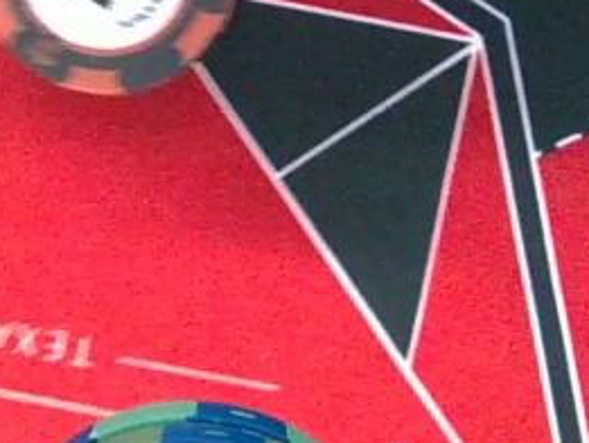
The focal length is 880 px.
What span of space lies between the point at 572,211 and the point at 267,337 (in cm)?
5.8

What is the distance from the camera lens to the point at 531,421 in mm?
166

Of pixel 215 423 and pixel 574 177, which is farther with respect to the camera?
pixel 574 177

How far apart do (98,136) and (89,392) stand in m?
0.046

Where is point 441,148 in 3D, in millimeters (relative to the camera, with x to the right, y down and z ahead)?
(25, -13, 158)

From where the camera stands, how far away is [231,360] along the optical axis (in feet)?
0.518

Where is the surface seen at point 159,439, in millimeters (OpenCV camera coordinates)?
(-14, 22, 88)

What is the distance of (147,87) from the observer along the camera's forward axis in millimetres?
139

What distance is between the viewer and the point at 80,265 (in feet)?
0.502

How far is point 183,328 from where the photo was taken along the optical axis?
6.16 inches

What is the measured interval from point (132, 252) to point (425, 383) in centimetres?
5.7

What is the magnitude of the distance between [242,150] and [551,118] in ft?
0.178

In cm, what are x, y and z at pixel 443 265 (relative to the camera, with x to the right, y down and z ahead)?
(2.6, 0.8, 16.1)

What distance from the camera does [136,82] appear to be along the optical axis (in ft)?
0.453

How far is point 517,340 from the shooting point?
0.164m

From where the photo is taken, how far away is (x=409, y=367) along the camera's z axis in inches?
6.37

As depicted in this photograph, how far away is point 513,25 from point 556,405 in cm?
6.8

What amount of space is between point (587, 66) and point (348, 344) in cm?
6.4

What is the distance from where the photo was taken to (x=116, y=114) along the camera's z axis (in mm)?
151

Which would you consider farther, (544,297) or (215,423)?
(544,297)
